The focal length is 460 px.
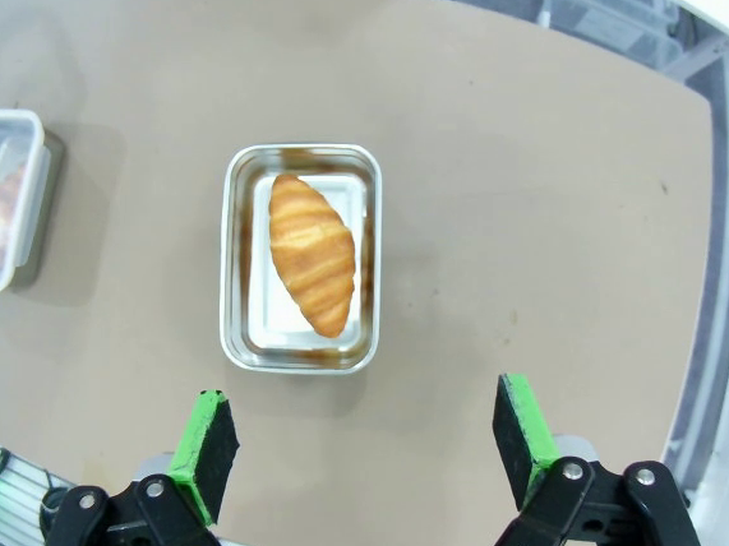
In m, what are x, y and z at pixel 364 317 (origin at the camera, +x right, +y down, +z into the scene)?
(0.000, 0.039, 0.411)

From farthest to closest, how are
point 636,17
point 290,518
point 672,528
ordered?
point 636,17 > point 290,518 > point 672,528

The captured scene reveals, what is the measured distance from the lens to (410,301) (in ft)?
1.367

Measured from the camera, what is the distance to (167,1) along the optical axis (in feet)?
1.398

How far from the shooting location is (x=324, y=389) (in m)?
0.413

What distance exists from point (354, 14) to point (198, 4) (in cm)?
17.2

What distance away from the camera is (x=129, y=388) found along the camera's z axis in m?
0.411

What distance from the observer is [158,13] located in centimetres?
42.6

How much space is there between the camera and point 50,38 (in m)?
0.425

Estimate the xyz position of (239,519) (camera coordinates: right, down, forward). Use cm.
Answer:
(-12.5, 24.6, 40.7)

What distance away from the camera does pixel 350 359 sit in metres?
0.400

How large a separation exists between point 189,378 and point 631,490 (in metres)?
0.405

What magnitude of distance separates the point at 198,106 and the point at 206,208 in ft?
0.349

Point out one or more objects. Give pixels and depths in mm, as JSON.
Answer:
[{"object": "silvery steel tub", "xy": [239, 281], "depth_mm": 384}]

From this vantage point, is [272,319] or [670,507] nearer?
[670,507]

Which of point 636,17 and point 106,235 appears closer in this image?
point 106,235

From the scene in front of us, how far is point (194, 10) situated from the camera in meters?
0.426

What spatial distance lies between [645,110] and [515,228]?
220 millimetres
